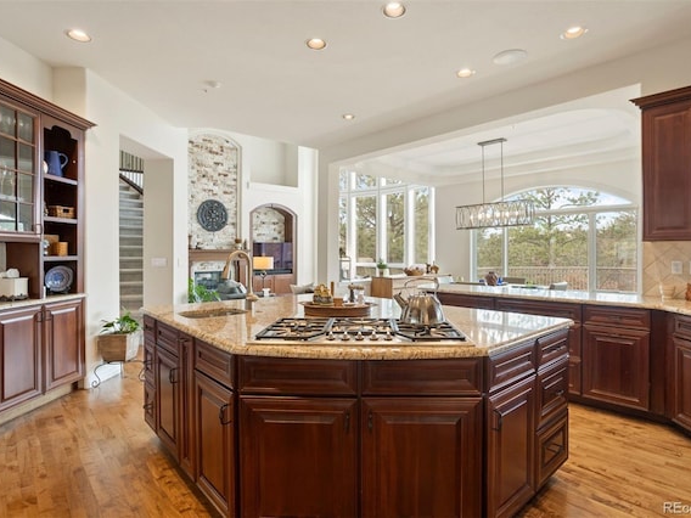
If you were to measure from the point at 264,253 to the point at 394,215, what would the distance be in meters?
3.55

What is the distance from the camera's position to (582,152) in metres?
6.61

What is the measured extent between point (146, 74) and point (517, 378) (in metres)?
3.97

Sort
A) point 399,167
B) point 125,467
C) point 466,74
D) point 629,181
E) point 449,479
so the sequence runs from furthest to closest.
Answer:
point 399,167 > point 629,181 > point 466,74 > point 125,467 > point 449,479

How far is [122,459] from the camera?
257 cm

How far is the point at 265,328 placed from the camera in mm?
2049

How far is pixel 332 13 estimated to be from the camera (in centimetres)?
279

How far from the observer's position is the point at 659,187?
3076mm

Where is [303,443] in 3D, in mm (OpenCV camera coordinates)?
(-173, 762, 1694)

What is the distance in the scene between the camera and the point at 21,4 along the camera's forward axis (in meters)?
2.78

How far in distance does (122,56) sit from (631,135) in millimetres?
6519

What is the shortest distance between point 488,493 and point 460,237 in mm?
7268

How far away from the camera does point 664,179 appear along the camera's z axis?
3054 mm

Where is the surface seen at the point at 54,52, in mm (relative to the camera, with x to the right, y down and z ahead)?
(-2456, -1740, 3497)

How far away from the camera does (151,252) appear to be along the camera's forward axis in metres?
5.73

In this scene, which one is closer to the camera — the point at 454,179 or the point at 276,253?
the point at 454,179

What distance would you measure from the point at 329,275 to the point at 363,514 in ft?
15.4

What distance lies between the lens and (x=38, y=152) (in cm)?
334

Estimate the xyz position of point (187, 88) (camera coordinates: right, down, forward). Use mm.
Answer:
(-1567, -1703, 4104)

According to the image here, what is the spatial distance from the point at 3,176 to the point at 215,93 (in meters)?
1.98

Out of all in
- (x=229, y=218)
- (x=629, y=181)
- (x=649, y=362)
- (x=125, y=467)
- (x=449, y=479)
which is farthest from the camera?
(x=229, y=218)

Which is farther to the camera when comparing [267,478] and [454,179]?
[454,179]
